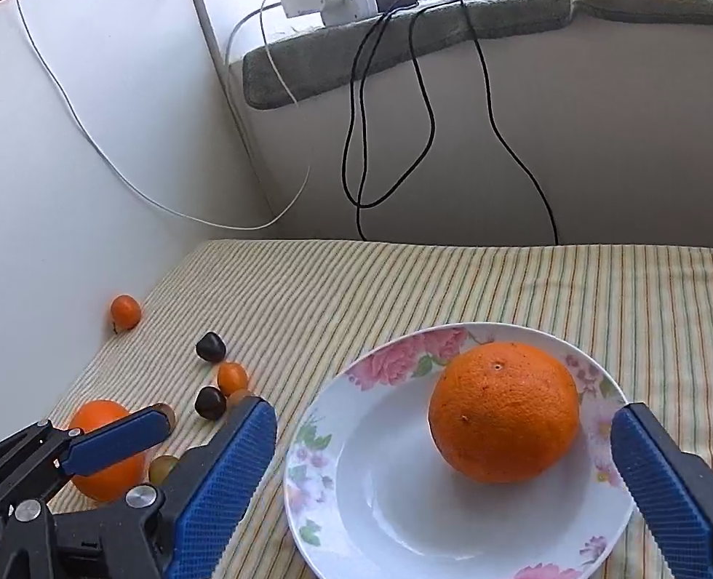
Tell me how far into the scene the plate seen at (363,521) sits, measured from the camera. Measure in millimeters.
208 mm

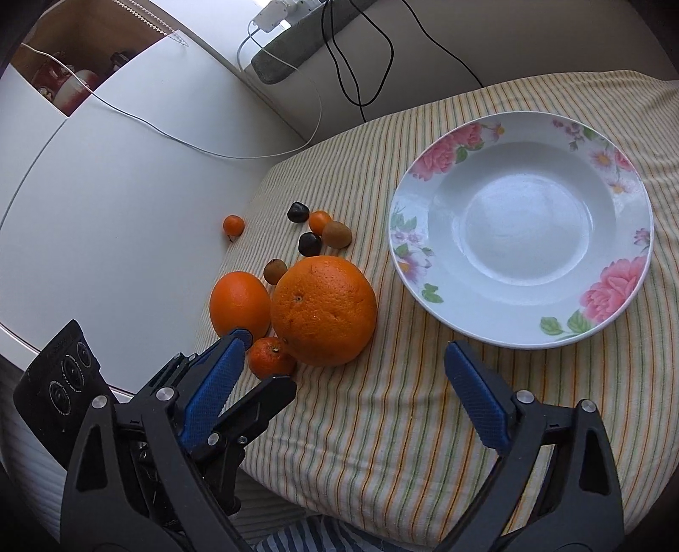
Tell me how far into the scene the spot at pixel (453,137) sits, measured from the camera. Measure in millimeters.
178 mm

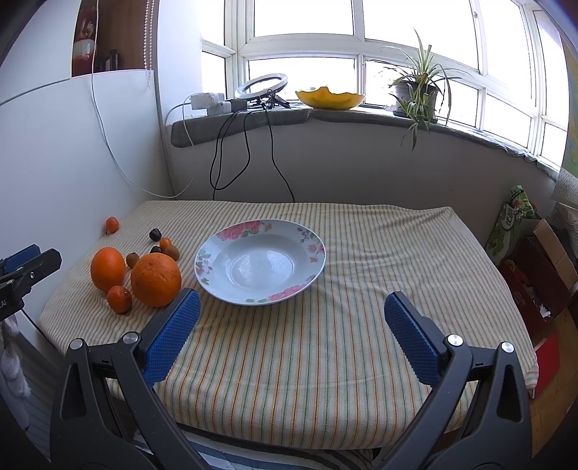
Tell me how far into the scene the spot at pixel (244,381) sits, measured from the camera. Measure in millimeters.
175 mm

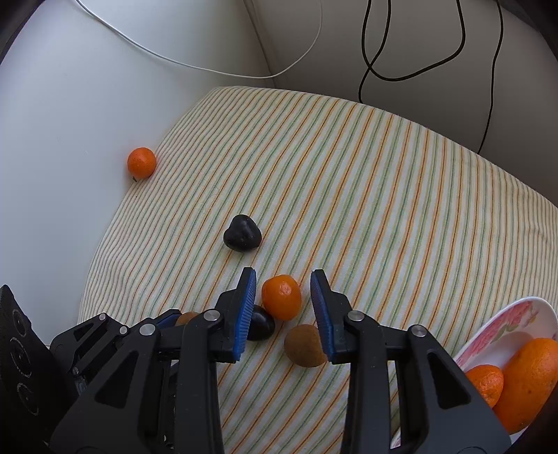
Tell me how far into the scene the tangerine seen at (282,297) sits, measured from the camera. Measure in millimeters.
117 mm

